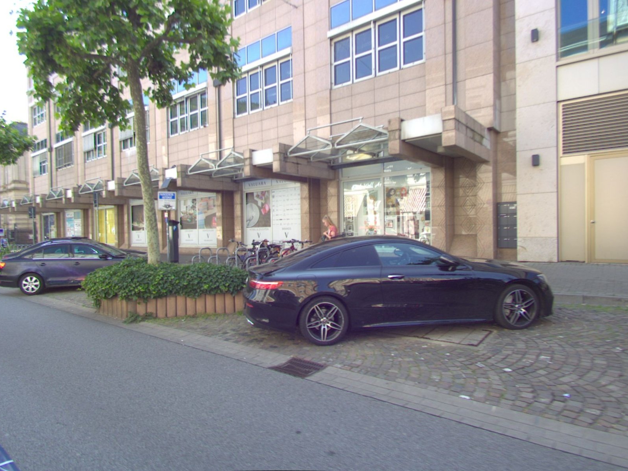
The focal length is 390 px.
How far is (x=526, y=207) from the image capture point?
37.3ft

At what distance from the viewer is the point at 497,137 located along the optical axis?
12.2 meters

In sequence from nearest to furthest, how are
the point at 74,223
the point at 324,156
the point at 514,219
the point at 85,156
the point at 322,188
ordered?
the point at 514,219 → the point at 324,156 → the point at 322,188 → the point at 85,156 → the point at 74,223

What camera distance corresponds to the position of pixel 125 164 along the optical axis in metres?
23.9

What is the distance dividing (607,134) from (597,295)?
17.6 feet

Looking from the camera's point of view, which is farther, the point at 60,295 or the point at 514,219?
the point at 514,219

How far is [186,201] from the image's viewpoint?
69.3 feet

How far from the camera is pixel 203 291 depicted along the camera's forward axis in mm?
7310

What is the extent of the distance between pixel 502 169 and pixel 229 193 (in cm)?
1221

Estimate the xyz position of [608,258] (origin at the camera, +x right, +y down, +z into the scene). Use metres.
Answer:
(7.42, 0.58, 10.53)

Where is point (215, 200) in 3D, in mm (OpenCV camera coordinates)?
(-5004, -1741, 19536)

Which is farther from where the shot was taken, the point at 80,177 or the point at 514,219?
the point at 80,177

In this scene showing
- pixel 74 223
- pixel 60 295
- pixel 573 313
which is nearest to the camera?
pixel 573 313

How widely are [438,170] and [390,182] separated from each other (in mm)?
2160

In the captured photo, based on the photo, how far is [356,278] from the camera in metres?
5.33

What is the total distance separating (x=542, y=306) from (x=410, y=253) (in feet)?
7.02

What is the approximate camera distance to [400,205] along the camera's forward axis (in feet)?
47.2

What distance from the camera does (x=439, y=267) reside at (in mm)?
5608

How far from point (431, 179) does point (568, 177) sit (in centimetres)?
360

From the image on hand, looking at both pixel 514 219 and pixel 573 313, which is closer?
pixel 573 313

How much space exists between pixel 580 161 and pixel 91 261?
44.7ft

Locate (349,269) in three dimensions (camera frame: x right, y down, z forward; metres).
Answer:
(0.50, 0.46, 5.63)

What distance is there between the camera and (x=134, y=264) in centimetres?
916
